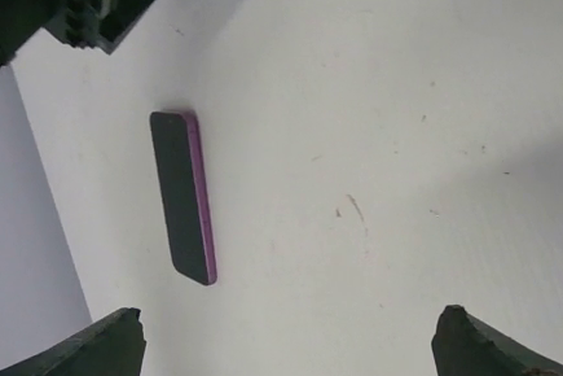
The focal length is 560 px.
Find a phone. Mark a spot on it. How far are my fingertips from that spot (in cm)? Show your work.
Where the fingertips would meet: at (290, 317), depth ~ 14.9 cm
Phone: at (175, 129), depth ~ 45.3 cm
Forward = object depth - fingertip depth = 45.3 - 14.9 = 30.4 cm
Right of the fingertips ~ -9.6 cm
Down from the fingertips ~ -11.6 cm
Total distance = sqrt(forward**2 + right**2 + down**2) = sqrt(30.4**2 + (-9.6)**2 + (-11.6)**2) = 33.9 cm
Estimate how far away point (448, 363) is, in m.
0.139
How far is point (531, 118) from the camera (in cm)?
23.0
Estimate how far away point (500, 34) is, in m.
0.231
